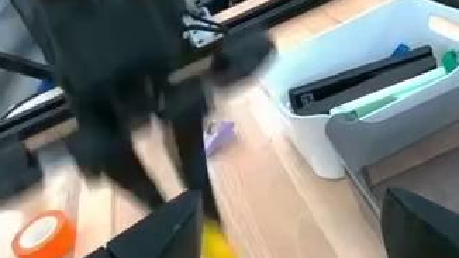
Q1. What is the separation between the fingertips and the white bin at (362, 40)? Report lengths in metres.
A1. 0.43

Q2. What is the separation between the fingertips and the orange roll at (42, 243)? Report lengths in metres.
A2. 0.43

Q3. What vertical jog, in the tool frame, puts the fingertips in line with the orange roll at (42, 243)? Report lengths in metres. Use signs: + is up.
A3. -0.22

